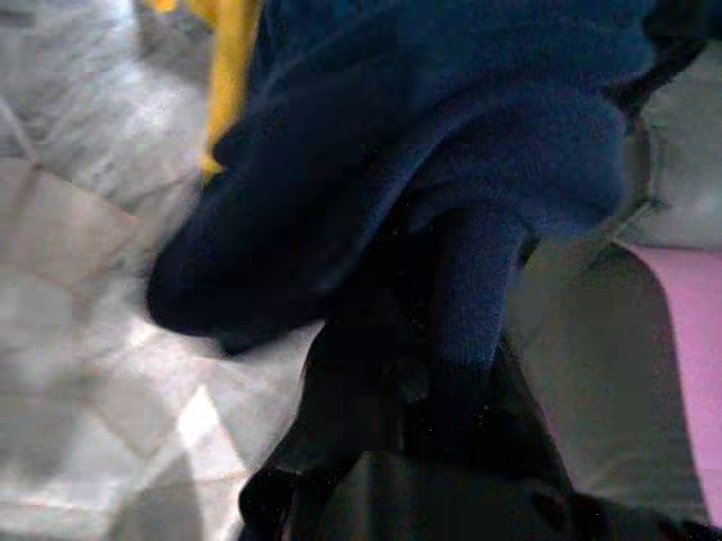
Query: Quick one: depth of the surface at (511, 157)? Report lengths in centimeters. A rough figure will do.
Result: 7 cm, roughly.
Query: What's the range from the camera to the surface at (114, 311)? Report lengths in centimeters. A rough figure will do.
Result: Depth: 90 cm.
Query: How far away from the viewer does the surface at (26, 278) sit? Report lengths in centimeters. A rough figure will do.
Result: Maybe 95 cm.
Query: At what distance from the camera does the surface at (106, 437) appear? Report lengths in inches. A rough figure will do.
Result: Around 30 in.
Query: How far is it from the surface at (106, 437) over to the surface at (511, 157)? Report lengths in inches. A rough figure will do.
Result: It's about 34 in.
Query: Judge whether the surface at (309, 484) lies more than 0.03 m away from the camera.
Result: yep
